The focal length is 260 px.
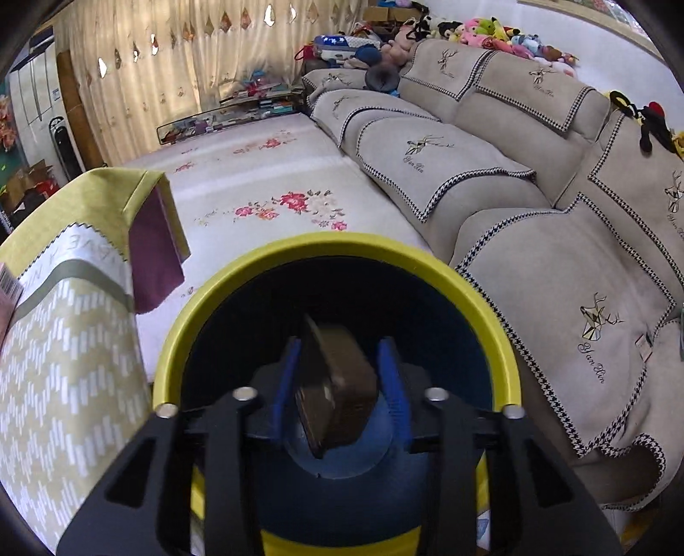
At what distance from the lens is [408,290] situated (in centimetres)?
21.3

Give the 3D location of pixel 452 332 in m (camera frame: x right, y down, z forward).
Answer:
(0.089, 0.041, 0.193)

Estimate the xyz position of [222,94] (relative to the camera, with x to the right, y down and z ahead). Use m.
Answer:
(-1.164, -1.831, 1.930)

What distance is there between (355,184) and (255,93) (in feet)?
5.38

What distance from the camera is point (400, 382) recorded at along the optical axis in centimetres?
8.3

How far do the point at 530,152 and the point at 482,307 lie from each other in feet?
3.68

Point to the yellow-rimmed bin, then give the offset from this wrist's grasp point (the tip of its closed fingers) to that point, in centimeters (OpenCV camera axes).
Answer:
[342, 244], offset (0.1, -6.5, 7.9)

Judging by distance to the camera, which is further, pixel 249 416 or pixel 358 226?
pixel 358 226

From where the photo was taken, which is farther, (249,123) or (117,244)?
(249,123)

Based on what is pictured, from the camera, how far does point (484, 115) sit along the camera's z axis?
0.99m

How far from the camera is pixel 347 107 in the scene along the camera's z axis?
4.005ft

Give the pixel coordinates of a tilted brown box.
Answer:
[338, 385]

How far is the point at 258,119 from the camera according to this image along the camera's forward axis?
1872mm

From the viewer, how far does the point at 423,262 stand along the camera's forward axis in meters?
0.20

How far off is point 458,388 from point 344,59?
7.184 feet

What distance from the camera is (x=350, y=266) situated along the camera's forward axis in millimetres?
218

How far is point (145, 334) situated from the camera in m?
0.65

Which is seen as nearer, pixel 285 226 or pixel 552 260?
pixel 552 260

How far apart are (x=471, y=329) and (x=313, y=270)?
0.13m

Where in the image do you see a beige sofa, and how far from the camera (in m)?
(535, 257), 0.508 m
